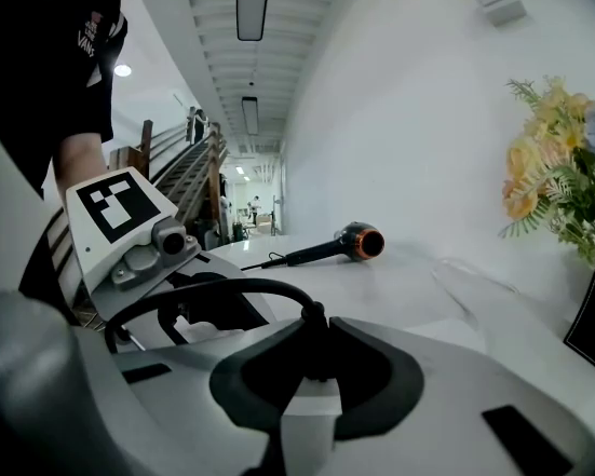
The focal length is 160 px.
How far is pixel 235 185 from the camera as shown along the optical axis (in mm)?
3340

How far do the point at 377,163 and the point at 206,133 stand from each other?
127.06 inches

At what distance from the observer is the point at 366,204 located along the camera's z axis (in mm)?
625

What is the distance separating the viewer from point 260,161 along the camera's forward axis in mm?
3296

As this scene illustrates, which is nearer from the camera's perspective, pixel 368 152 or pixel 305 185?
pixel 368 152

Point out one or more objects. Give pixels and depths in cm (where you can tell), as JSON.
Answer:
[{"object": "cord", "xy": [240, 285]}, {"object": "black plug", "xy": [314, 329], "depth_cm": 9.7}]

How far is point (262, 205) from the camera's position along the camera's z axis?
138.70 inches

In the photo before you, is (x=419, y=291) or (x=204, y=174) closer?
(x=419, y=291)

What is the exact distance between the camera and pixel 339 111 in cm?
76.8

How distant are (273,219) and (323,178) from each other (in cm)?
223.4

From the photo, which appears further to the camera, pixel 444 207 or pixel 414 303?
pixel 444 207

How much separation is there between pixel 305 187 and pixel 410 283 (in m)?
1.50

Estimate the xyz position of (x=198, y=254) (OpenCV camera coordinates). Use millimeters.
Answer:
(-101, 16, 155)

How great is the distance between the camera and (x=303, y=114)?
1501 mm

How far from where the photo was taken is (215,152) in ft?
8.12

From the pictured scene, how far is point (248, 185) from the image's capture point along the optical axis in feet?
11.12

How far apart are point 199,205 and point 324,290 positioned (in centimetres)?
264.3

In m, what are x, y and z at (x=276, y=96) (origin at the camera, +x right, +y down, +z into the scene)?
(-0.381, -2.204, 2.082)
